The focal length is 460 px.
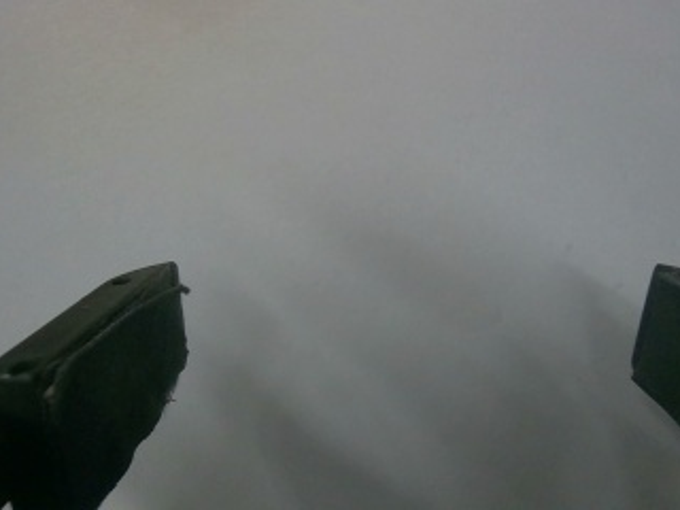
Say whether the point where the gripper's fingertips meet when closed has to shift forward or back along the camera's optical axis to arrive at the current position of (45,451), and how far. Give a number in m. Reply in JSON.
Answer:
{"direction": "back", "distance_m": 0.056}

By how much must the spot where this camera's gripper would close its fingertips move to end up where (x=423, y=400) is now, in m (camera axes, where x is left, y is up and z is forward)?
(-0.007, -0.028, 0.002)

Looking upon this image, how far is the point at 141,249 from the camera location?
14.4 centimetres

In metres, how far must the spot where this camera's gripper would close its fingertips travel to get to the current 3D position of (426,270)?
0.02

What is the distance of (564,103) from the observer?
0.520ft

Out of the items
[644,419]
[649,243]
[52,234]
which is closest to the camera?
[644,419]

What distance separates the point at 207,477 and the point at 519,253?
0.332 ft

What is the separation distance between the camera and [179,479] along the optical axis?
111 mm

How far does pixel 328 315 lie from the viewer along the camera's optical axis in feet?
0.42

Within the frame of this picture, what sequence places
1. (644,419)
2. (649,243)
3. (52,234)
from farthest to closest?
1. (52,234)
2. (649,243)
3. (644,419)

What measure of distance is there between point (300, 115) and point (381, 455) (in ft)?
0.38

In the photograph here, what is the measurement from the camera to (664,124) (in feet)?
0.49

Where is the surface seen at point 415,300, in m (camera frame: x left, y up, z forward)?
(-0.021, -0.013, 0.127)

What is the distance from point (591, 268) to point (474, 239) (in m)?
0.03

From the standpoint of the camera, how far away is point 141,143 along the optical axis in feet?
0.54

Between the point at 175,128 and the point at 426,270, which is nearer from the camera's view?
the point at 426,270

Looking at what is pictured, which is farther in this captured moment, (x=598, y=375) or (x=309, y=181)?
(x=309, y=181)

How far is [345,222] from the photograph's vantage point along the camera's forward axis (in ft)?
0.47

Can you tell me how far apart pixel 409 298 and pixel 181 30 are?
154mm

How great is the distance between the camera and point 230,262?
0.455 feet

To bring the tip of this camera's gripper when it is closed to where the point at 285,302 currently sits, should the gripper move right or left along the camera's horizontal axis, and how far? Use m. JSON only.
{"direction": "left", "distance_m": 0.029}

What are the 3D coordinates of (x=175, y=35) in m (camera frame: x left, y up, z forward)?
(0.069, 0.092, 0.196)

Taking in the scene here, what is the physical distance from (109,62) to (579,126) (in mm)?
182

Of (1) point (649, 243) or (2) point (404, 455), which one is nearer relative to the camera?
(2) point (404, 455)

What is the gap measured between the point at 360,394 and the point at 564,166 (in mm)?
97

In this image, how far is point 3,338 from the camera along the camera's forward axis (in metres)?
0.13

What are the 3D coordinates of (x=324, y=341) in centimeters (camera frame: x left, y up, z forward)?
(0.4, -2.3, 12.4)
